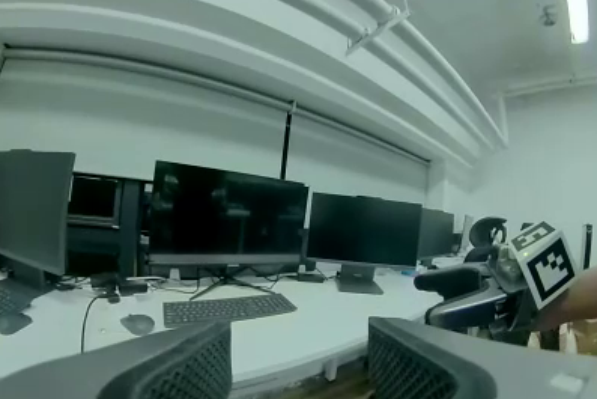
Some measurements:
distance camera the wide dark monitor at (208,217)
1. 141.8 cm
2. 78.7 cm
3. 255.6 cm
2

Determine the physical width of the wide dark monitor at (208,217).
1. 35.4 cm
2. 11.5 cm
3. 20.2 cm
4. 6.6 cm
1

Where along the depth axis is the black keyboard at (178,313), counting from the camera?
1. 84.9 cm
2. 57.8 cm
2

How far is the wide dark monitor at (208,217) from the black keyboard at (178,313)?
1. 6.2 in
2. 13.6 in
2

